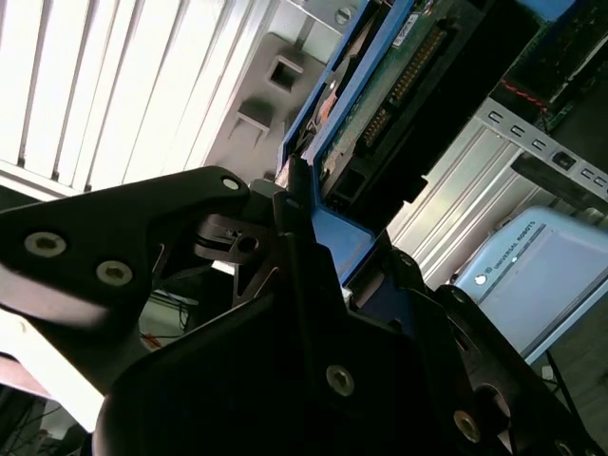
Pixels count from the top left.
Question: Distance of the point at (x=458, y=254) from the lens (centimetres)? A rough figure will do.
Answer: 54 centimeters

Question: How far is the point at (x=23, y=151) from me, looking through this camera (centimetres)? A rough figure will do.
Answer: 45 centimeters

Question: Need depth of the point at (x=49, y=111) from the camera. Use centimetres. A rough figure will do.
Answer: 42 centimeters

